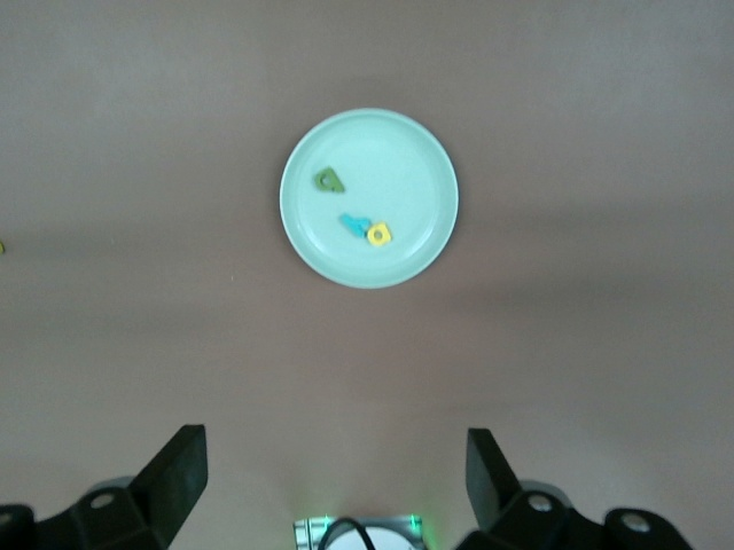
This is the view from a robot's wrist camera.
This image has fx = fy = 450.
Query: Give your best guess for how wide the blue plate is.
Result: 0.196 m
